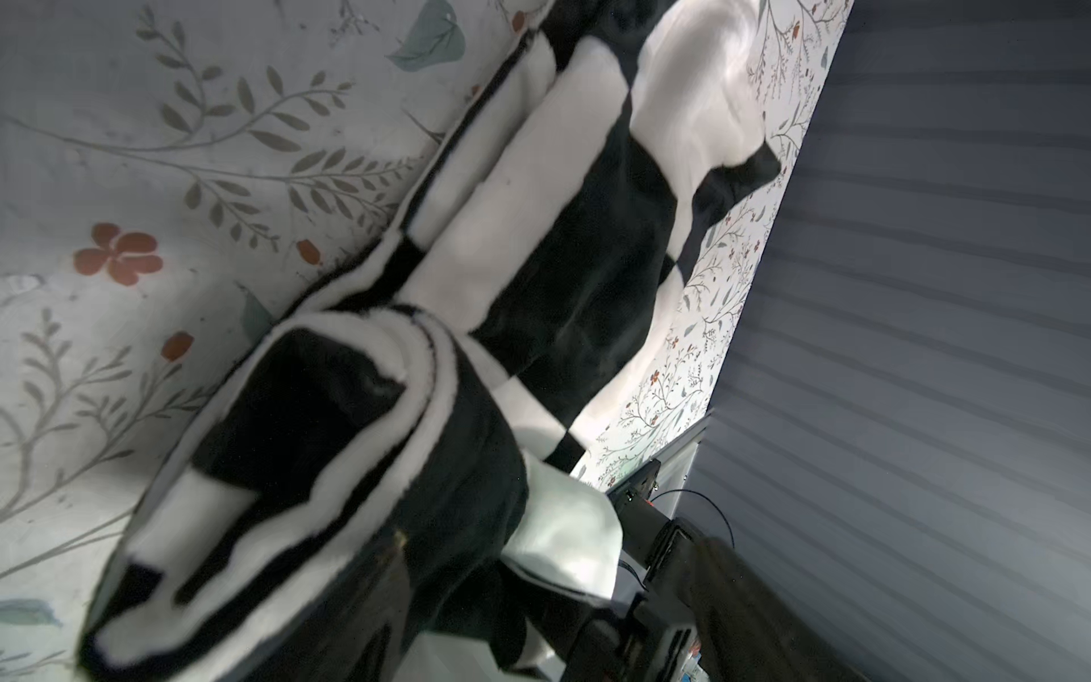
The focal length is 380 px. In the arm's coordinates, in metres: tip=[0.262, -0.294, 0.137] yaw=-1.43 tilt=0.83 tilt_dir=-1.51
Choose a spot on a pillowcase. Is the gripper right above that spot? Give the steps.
Pillowcase: at (567, 254)
Where the gripper would land: (341, 364)
Gap right in the image ≈ 0.103 m
Gap up in the image ≈ 0.030 m
Image right, in the arm's axes = (cos(yaw), sin(yaw)) = (cos(-1.43), sin(-1.43)) = (0.140, -0.990)
Image up, in the arm's axes = (-sin(yaw), cos(yaw)) = (0.990, 0.140)
Move = gap right · image right + gap up · image up = 0.103 · (0.140, -0.990) + 0.030 · (0.990, 0.140) = (0.044, -0.098) m
New position = tip + move = (0.262, -0.294) + (0.044, -0.098) = (0.306, -0.392) m
Distance to move = √(0.044² + (-0.098)²) = 0.107 m
Lined up (within 0.02 m)? 0.107 ≥ 0.02, so no
